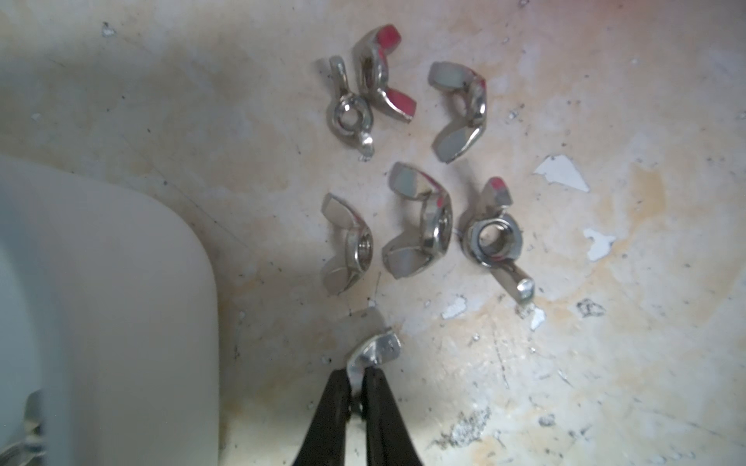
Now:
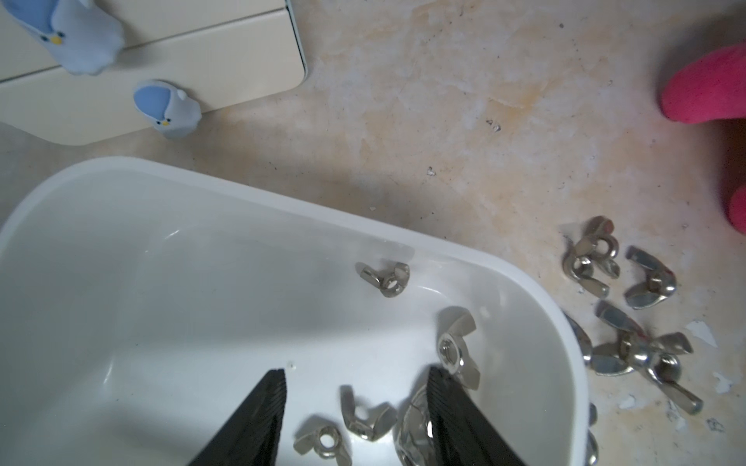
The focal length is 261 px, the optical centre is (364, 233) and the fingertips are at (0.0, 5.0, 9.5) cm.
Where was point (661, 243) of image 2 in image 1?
[487, 44]
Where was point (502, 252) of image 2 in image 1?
[235, 130]
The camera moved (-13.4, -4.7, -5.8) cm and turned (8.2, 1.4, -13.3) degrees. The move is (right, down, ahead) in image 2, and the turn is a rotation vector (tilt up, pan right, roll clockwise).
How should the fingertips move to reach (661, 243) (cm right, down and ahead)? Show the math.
Match in image 1: (487, 44)
Lens distortion: small
With the camera's turn undone = (487, 44) rotated by (-8.2, -1.4, 13.3) degrees = (503, 126)
Parallax in x = 503 − 661 = -158 px
Pixels from centre = 503 − 364 = 139 px
Depth = (focal length × move right − pixels from centre × move ahead) ÷ parallax = (261 × (-13.4) − 139 × (-5.8)) ÷ (-158) = (-3497.4 − (-806.2)) ÷ (-158) = -2691.2 ÷ (-158) = 17.0 cm
Right of the camera ≈ 19.5 cm
Down from the camera ≈ 0.6 cm
Offset = (right, down, depth) − fingertips = (19.5, 0.6, 17.0) − (0.0, 5.0, 9.5) = (19.5, -4.4, 7.5) cm
Between the fingers? no
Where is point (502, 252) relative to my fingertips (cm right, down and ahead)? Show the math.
Match in image 1: (235, 130)
Lens distortion: small
With the camera's turn undone = (235, 130) rotated by (-8.2, -1.4, 13.3) degrees = (256, 144)
Parallax in x = 256 − 502 = -246 px
Pixels from centre = 256 − 364 = -108 px
Depth = (focal length × move right − pixels from centre × move ahead) ÷ parallax = (261 × (-13.4) − (-108) × (-5.8)) ÷ (-246) = (-3497.4 − 626.4) ÷ (-246) = -4123.8 ÷ (-246) = 16.8 cm
Right of the camera = (x − centre x) × depth ÷ focal length = (502 − 364) × 16.8 ÷ 261 = 8.9 cm
Down from the camera = (y − centre y) × depth ÷ focal length = (252 − 233) × 16.8 ÷ 261 = 1.2 cm
Offset = (right, down, depth) − fingertips = (8.9, 1.2, 16.8) − (0.0, 5.0, 9.5) = (8.9, -3.8, 7.3) cm
Between the fingers? no
